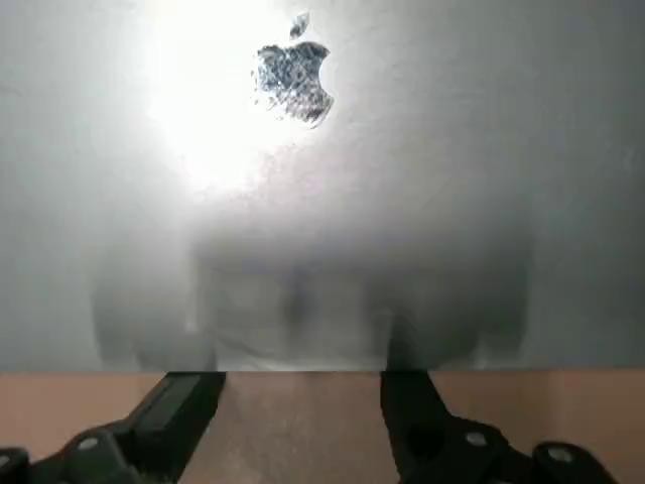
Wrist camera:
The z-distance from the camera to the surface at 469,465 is 8.0 cm.
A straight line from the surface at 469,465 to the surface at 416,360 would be 5.0 cm long.
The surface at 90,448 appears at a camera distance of 8.4 cm.
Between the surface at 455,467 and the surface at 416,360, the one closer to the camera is the surface at 455,467.
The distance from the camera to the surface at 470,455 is 8.3 cm.
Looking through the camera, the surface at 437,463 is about 8.1 cm away.
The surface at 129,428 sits 9.4 cm from the camera.
